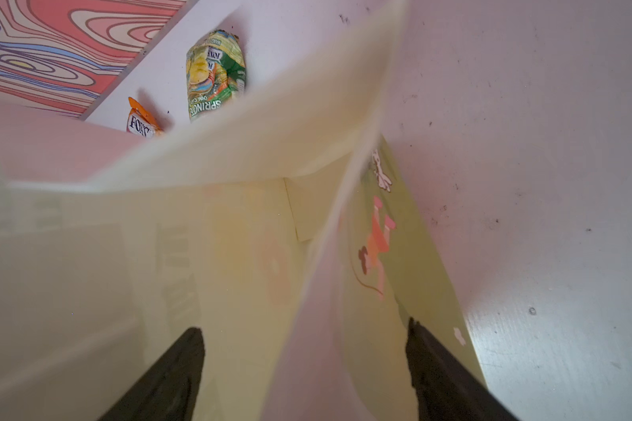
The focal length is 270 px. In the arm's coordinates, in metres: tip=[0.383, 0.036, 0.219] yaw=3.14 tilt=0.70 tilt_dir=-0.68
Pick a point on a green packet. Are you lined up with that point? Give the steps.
Green packet: at (216, 75)
Going straight down, the gripper lands at: (410, 233)
Gap right in the image ≈ -0.230 m
Gap up in the image ≈ 0.175 m
Image right, in the arm's axes = (cos(yaw), sin(yaw)) = (cos(3.14), sin(3.14)) = (-1.000, 0.002)
Image up, in the arm's axes = (-sin(yaw), cos(yaw)) = (-0.002, -1.000)
Move = gap right × image right + gap up × image up = -0.230 × (-1.000, 0.002) + 0.175 × (-0.002, -1.000) = (0.230, -0.175) m
Target = tip + move = (0.383, 0.036) + (0.230, -0.175) = (0.613, -0.139) m
Length of the move = √(0.230² + (-0.175)²) = 0.289 m
Lined up (within 0.02 m)? 0.289 ≥ 0.02, so no
